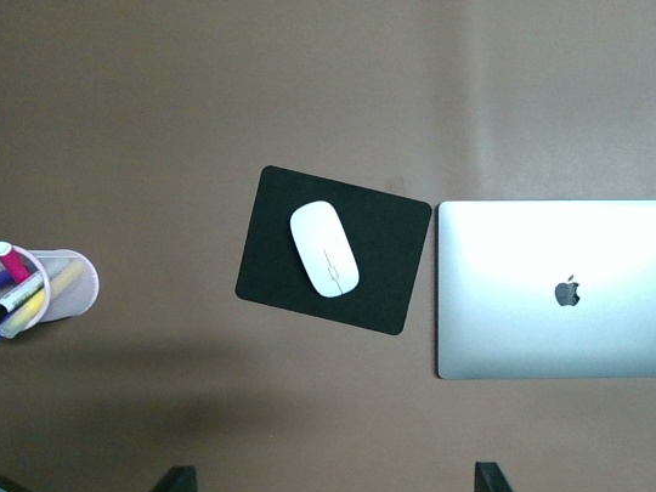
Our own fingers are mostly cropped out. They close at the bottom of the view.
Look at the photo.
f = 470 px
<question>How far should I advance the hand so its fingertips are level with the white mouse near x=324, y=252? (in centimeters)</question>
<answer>37.9 cm</answer>
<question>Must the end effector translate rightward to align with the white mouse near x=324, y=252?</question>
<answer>no</answer>
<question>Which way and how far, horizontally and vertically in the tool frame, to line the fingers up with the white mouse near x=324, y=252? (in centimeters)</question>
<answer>3.9 cm to the left, 8.0 cm up</answer>
